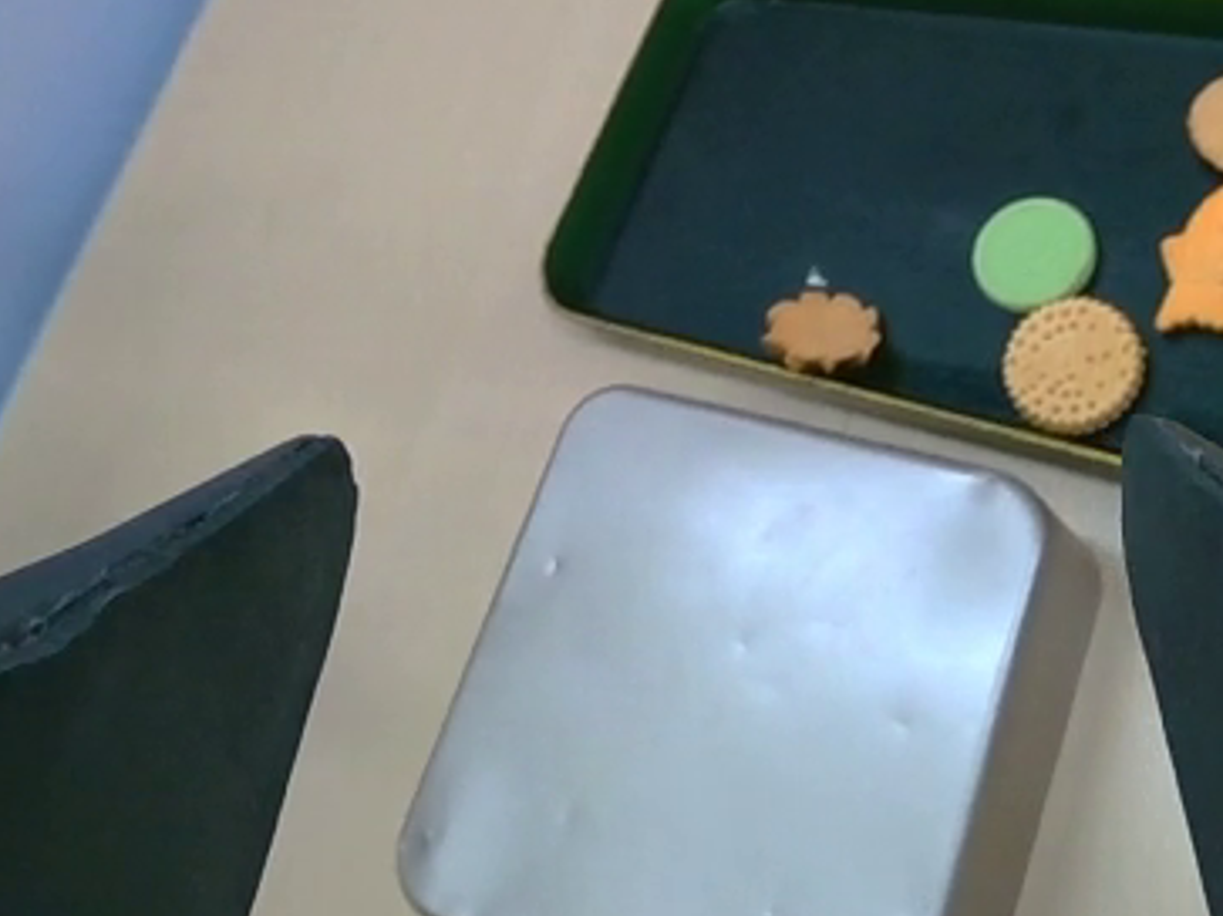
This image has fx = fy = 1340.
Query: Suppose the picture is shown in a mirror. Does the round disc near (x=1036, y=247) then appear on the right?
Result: no
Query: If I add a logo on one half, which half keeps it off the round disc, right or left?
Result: left
